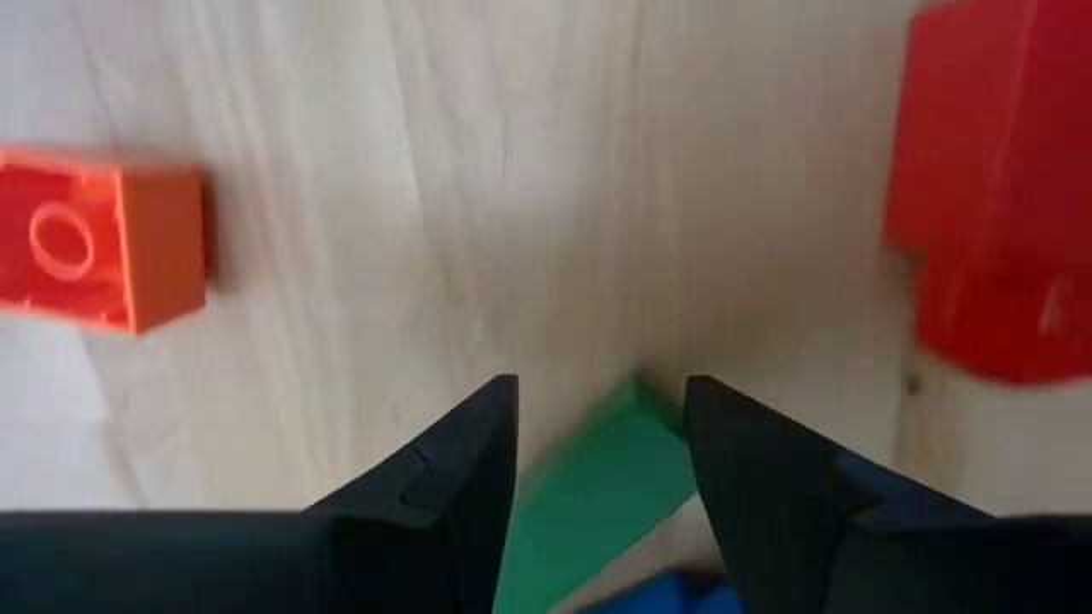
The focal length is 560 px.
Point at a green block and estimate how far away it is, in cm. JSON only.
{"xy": [596, 495], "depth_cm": 12.1}
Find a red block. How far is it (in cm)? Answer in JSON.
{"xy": [1000, 203], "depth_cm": 7.5}
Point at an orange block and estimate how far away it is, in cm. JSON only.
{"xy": [103, 239], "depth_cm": 10.3}
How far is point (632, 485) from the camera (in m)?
0.119
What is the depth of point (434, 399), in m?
0.129
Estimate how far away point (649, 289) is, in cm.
11.5
